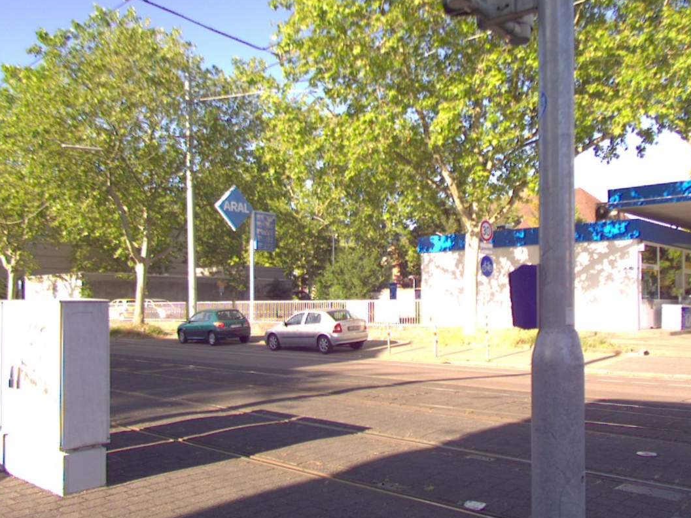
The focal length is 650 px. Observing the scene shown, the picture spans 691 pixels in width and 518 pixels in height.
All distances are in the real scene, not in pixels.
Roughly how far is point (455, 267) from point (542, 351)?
30.6ft

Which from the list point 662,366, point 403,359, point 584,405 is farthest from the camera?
point 403,359

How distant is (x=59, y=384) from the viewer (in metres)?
4.71

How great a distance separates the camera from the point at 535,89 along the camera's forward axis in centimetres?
191

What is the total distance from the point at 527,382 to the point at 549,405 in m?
3.61

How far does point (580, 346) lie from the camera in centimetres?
1840

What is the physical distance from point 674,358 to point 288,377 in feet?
33.3

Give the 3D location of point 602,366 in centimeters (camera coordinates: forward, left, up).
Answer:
(1549, -630, -255)

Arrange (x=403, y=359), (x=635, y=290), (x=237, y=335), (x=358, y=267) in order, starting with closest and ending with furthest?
(x=403, y=359)
(x=635, y=290)
(x=237, y=335)
(x=358, y=267)

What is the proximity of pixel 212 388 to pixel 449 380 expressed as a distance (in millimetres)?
4360

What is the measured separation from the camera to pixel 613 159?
1989 cm

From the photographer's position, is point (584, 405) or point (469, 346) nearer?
point (584, 405)

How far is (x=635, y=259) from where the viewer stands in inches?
876

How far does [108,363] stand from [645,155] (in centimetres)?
1933

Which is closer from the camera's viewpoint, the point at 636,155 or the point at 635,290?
the point at 636,155

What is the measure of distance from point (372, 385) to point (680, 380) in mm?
6545

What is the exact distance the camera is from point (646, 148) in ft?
66.8

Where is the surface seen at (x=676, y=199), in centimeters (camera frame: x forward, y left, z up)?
(2123, -1101, 191)

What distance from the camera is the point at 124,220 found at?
31.6 meters

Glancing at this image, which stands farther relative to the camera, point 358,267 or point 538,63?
point 358,267

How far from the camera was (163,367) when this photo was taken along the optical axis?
48.5 feet

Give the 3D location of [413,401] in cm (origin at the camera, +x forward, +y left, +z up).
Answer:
(903, -97, -194)

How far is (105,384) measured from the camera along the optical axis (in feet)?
16.3
